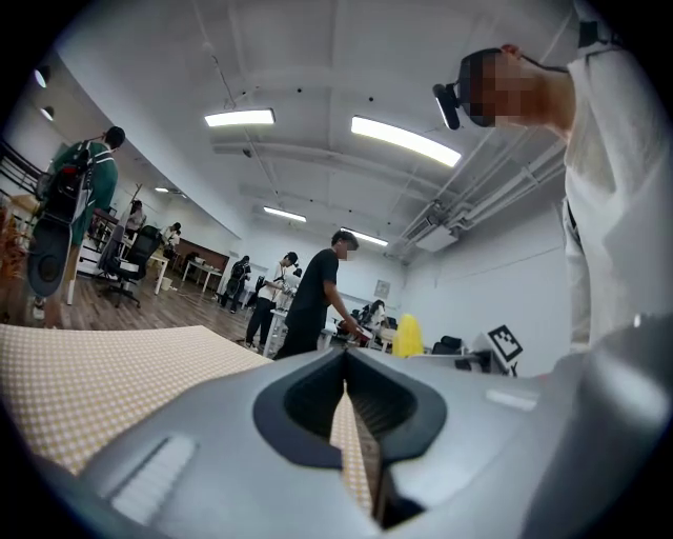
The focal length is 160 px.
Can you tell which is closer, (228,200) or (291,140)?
(291,140)

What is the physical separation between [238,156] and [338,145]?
2374 millimetres

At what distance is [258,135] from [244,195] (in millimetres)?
2017

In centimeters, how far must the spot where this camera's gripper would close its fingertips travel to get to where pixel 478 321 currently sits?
269.1

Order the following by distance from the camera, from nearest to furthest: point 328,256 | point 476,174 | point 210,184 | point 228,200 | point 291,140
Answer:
point 328,256
point 476,174
point 291,140
point 210,184
point 228,200

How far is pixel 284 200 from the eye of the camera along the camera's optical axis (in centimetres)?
409.8

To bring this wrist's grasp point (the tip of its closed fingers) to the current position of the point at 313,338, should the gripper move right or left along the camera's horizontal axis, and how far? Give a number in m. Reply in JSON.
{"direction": "left", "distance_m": 0.213}

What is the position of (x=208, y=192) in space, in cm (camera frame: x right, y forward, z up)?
(-314.5, 294.0, 182.0)

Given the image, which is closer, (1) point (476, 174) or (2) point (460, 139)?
(2) point (460, 139)

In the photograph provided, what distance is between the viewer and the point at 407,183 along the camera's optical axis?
92.74 inches

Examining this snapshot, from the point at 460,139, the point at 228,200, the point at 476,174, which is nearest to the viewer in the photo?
the point at 460,139

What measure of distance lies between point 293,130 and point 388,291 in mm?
4718

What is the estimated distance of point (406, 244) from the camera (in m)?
4.183

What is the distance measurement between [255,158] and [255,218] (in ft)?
8.442

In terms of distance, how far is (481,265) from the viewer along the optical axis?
204.4 cm

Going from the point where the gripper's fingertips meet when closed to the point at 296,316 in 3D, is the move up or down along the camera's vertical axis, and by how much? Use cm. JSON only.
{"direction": "down", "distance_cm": 31.3}

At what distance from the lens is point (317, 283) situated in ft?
3.963

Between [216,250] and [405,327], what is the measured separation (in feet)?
20.184

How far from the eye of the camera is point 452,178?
1.616 m

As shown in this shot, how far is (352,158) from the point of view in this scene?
2.340 meters

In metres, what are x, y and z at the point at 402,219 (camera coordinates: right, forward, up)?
(1.472, 3.533, 1.152)

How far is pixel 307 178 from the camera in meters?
3.171

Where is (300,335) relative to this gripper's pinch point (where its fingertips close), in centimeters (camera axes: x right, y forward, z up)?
(-31.0, 101.9, -45.7)

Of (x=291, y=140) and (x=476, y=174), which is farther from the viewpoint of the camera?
(x=291, y=140)

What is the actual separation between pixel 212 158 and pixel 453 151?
452.5 cm

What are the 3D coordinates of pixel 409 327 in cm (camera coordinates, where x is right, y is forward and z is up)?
(10.7, 22.4, -9.2)

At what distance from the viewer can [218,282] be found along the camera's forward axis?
4.449 m
